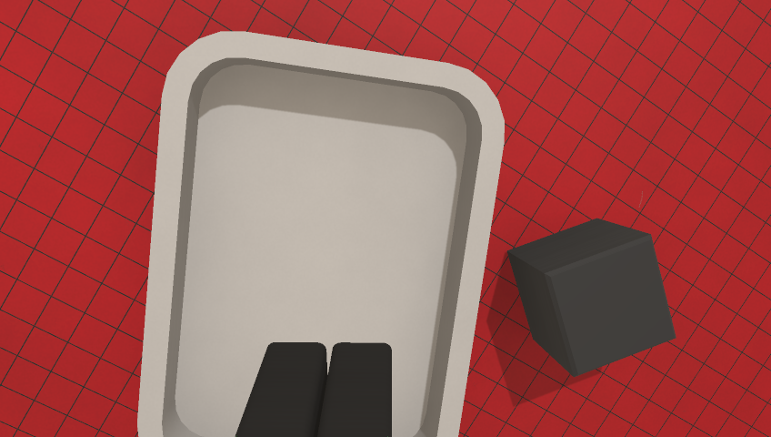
need to line up on the point at 583,106, how much each way
right by 0.076 m, up by 0.024 m
Is the arm lined up on the point at 136,356, give or take 0.043 m? Answer yes or no.
no
Need the left-right offset of the cube seen at 593,294 wrt the fingertips.
right by 0.070 m
